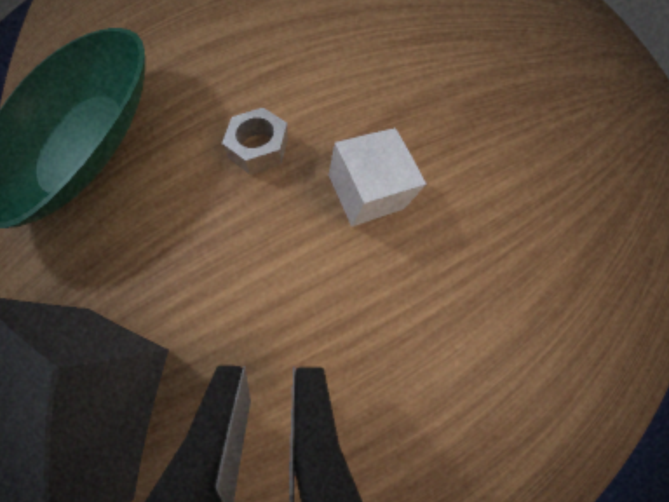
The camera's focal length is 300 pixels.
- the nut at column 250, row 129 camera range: 0.13 m
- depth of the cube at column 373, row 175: 0.11 m
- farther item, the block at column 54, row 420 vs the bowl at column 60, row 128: the bowl
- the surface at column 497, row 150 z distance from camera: 0.15 m
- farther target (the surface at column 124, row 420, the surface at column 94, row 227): the surface at column 94, row 227
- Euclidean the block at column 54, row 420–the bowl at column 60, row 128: 0.18 m
